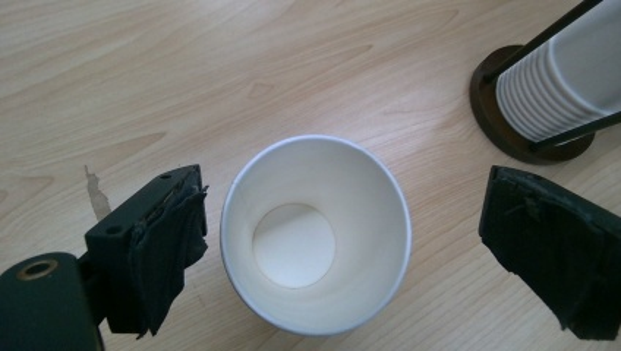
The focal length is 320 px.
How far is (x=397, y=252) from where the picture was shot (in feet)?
0.427

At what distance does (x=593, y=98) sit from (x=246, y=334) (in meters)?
0.254

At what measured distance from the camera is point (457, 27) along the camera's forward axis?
0.936 feet

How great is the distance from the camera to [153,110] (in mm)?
220

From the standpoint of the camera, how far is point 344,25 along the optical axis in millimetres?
267

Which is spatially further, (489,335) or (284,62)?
(284,62)

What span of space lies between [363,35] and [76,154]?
23.0 cm

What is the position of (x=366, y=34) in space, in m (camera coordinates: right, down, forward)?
(0.047, -0.119, 0.267)

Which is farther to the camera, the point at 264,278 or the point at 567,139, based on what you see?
the point at 567,139

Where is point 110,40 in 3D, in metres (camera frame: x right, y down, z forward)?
(-0.146, -0.099, 0.231)

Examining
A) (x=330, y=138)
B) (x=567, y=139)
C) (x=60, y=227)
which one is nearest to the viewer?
(x=330, y=138)

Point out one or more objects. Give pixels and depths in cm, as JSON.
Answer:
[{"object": "empty cup", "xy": [315, 234], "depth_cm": 21.0}]

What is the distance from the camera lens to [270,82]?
240 mm

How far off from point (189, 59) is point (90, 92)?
71 mm

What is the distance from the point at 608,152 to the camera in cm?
26.8

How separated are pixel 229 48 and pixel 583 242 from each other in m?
0.242

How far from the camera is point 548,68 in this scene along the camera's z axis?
0.206 m

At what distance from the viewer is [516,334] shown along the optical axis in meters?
0.212
